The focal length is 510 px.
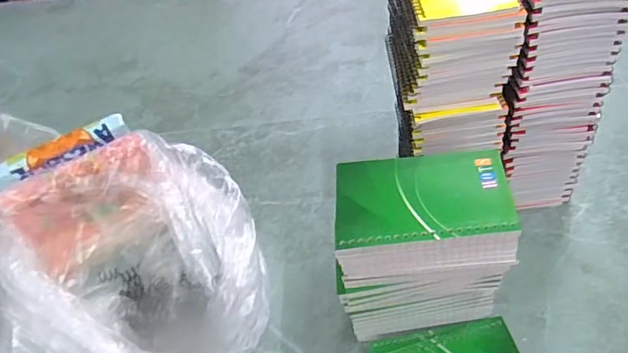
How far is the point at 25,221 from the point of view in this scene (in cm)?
60.1

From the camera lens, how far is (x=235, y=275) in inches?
20.89

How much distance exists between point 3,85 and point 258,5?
1.508 ft

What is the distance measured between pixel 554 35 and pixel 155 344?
485 mm

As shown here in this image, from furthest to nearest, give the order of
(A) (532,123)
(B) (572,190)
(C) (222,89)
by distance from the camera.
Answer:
(C) (222,89) → (B) (572,190) → (A) (532,123)

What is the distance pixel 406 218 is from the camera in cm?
36.9

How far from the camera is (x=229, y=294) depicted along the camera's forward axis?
20.42 inches

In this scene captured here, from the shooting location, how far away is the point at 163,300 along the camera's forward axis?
0.592 m

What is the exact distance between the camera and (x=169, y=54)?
988 mm

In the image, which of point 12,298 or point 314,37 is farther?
point 314,37

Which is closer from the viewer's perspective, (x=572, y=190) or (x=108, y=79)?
(x=572, y=190)

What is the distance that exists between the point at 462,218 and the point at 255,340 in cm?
25.1

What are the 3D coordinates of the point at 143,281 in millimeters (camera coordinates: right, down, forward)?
(-179, 112, 607)

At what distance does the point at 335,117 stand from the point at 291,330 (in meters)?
0.333

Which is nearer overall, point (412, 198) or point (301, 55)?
point (412, 198)

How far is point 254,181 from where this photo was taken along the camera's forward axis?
71.5cm

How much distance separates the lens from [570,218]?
0.568m

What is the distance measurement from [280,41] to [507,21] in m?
0.613

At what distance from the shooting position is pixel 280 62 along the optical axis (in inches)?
35.52

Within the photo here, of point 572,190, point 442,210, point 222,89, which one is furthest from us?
point 222,89

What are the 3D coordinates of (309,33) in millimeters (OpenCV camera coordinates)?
(-4, -266, 959)

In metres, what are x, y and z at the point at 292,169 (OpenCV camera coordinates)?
(-0.024, -0.011, 0.716)

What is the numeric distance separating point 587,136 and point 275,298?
37.6 cm
